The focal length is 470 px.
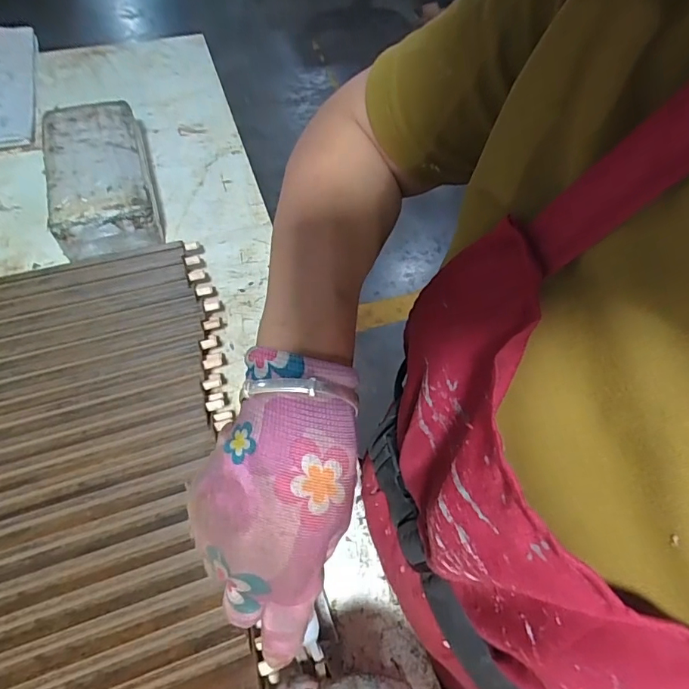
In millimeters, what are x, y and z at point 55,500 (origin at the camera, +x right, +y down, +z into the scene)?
(-217, 117, 350)

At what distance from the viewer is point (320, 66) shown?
7.564ft

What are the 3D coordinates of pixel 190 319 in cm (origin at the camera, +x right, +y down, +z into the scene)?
(-14.6, -2.3, 44.3)

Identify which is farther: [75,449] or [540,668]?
[75,449]

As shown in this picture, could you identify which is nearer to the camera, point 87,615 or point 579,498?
point 579,498

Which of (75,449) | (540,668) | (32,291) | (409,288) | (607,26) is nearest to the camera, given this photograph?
(607,26)

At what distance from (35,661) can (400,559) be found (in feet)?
0.796

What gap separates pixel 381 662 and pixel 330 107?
0.398 meters

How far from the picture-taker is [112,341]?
1.400 ft

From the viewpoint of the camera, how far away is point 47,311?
436 millimetres

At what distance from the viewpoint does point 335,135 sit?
0.966 feet

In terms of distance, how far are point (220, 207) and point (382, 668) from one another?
52.2 centimetres

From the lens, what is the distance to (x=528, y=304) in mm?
189

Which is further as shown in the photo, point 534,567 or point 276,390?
point 276,390

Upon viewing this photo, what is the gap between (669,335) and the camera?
154 millimetres

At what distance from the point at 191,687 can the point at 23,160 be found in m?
0.654

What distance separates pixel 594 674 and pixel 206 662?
241 mm

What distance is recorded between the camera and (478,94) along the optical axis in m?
0.228

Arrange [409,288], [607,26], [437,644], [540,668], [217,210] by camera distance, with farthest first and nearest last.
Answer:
1. [409,288]
2. [217,210]
3. [437,644]
4. [540,668]
5. [607,26]

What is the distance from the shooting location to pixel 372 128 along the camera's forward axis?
0.929 ft

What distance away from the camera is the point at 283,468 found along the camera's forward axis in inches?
8.42

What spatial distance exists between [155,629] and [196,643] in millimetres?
29

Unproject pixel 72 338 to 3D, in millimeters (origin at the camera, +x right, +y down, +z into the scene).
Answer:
(-248, -6, 424)
